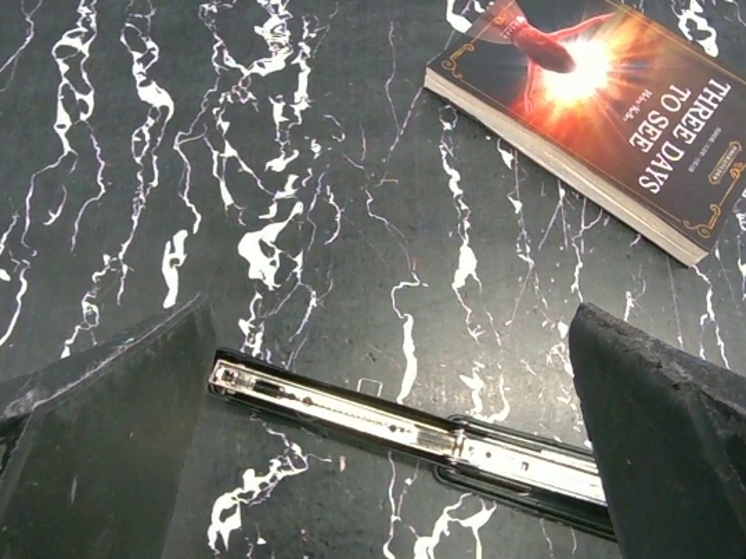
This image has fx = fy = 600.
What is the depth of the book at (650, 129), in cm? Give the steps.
True size ≈ 20.7 cm
Opposite edges: (476, 20), (744, 188)
Size in the image = √((744 − 476)² + (188 − 20)²) = 316 px
Distance = focal length × true size / size in the image = 600 × 20.7 / 316 = 39.3 cm
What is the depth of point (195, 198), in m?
0.380
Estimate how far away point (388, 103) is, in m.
0.407
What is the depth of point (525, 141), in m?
0.383
